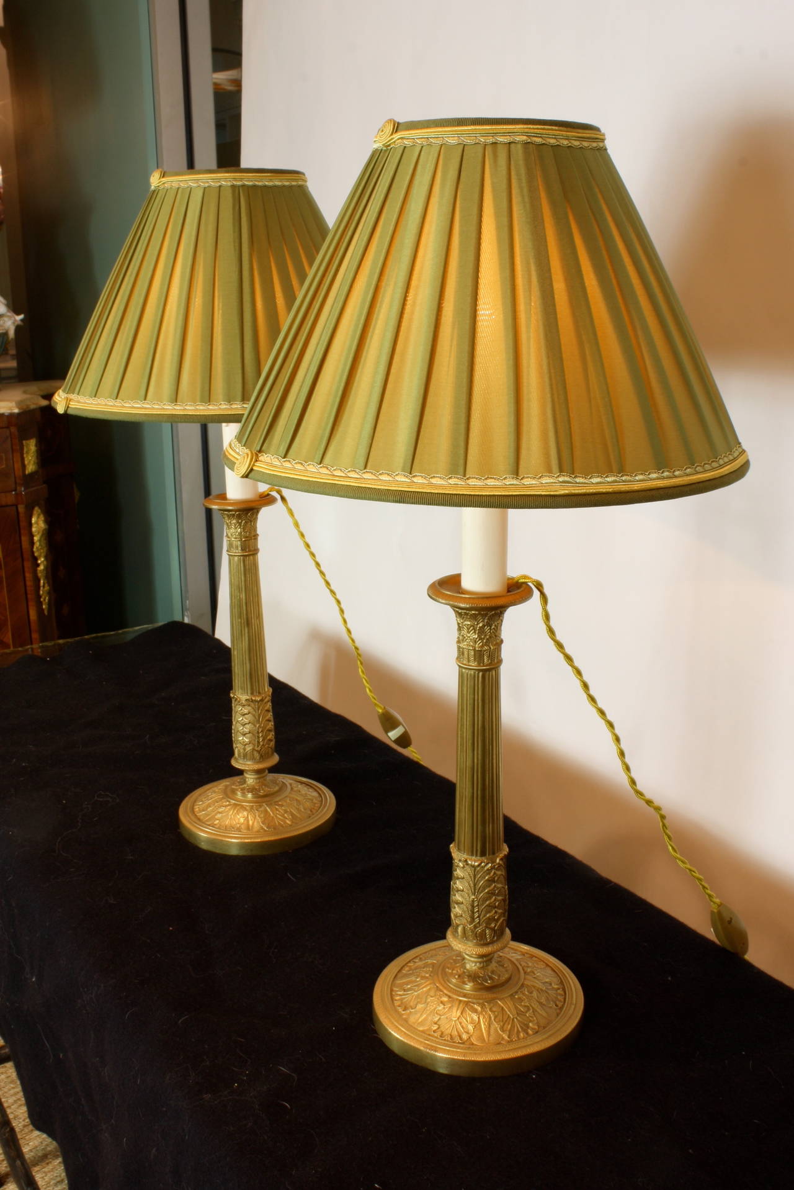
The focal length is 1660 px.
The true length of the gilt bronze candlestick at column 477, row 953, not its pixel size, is 0.309 m.
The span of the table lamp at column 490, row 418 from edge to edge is 0.273 m.
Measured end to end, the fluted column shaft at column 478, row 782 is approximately 0.251 m.
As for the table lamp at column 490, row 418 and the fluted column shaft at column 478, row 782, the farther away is the fluted column shaft.
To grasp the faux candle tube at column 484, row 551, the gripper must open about 0.026 m.
